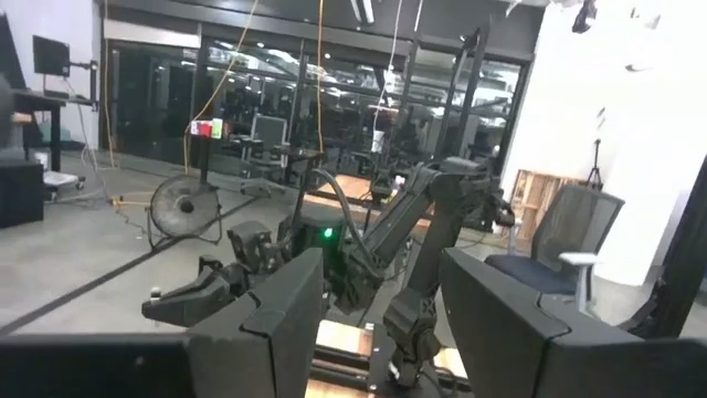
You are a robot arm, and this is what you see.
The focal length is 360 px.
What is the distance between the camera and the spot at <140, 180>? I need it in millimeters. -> 4272
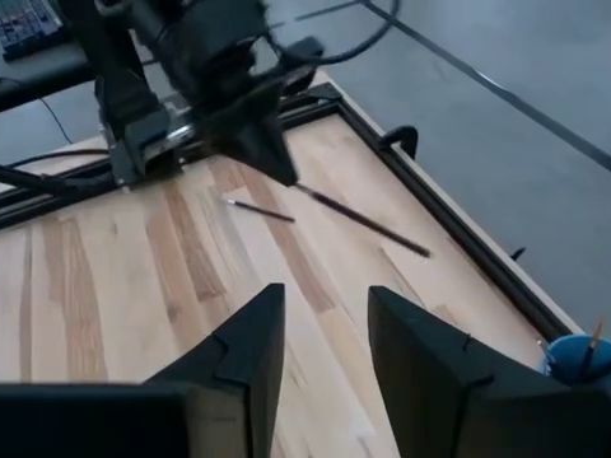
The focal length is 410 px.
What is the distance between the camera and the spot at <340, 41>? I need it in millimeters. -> 2788
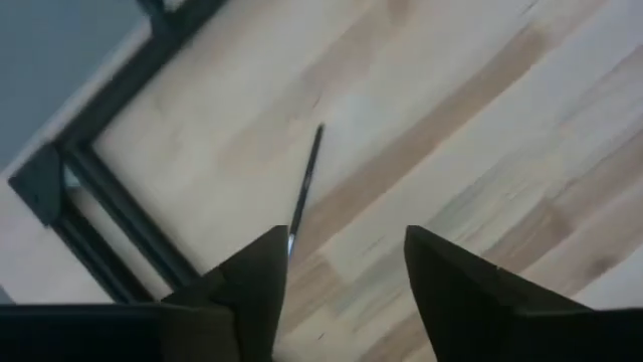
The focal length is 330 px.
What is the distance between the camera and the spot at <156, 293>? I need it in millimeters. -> 315
